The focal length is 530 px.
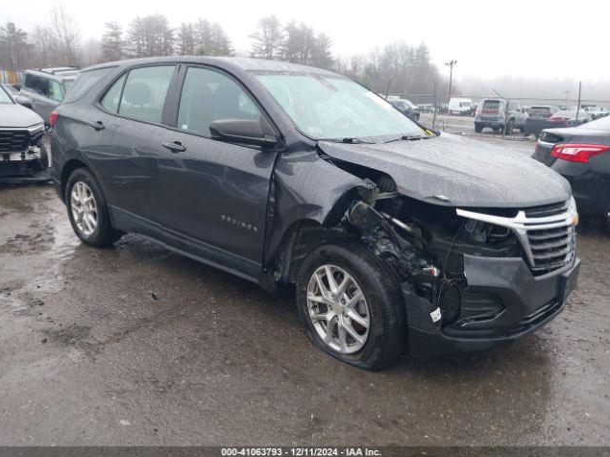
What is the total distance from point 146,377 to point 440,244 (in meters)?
1.84

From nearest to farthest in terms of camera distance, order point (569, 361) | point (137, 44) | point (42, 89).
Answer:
point (569, 361), point (42, 89), point (137, 44)

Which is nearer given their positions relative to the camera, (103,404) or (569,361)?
(103,404)

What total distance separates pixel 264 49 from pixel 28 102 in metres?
57.3

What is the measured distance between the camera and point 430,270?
2876 mm

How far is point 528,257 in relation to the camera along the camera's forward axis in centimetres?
286

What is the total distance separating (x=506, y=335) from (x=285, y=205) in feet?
4.89

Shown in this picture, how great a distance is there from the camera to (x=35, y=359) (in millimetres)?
3210

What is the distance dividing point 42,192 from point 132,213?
422 centimetres

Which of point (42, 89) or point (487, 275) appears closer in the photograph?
point (487, 275)

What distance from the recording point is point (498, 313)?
9.39 ft

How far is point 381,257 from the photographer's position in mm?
3016

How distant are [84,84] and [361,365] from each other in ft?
13.0

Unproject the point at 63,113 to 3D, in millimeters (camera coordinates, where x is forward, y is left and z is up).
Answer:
(5225, 2377, 1132)

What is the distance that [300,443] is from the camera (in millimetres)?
2547

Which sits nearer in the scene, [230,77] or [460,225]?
[460,225]

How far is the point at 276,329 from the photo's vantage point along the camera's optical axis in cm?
369

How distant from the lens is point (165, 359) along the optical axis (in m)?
3.26

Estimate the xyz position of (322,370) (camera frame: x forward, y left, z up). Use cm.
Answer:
(317, -10, -85)

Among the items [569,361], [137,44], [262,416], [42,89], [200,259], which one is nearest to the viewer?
[262,416]

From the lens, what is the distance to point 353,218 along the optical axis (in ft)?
10.0

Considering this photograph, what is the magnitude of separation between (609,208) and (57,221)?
6348mm

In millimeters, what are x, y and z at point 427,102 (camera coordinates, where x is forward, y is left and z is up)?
(41790, -9695, 9958)
